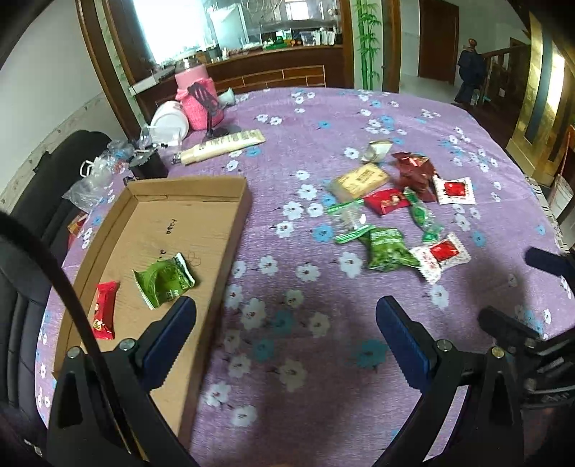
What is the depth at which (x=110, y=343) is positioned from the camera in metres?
0.164

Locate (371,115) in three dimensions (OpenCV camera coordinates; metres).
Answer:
(0.167, -0.236, 0.360)

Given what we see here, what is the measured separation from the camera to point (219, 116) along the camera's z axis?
0.417 meters

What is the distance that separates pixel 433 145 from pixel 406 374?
37.9cm

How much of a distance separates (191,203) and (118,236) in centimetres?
12.7

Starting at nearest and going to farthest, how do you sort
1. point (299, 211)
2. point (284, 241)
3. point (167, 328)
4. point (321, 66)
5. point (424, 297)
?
1. point (167, 328)
2. point (424, 297)
3. point (284, 241)
4. point (299, 211)
5. point (321, 66)

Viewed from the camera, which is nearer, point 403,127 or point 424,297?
point 424,297

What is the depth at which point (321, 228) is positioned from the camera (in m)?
0.226

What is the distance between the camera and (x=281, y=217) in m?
0.239

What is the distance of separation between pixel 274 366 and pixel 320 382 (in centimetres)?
3.8

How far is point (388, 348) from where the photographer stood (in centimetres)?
14.8

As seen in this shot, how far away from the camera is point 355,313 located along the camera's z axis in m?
0.170

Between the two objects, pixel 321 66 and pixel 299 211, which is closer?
pixel 299 211

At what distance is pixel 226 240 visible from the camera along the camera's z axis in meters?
0.183

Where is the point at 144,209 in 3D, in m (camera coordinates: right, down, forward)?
(-0.205, -0.039, 0.275)

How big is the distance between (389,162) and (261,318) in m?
0.263

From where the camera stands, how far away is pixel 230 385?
0.470 ft

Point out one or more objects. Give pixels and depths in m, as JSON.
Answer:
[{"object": "table", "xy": [323, 119], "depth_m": 0.365}, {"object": "cardboard tray", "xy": [201, 187], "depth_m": 0.246}, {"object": "red packet", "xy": [104, 311], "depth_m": 0.172}, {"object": "green packet", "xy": [164, 280], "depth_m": 0.179}]
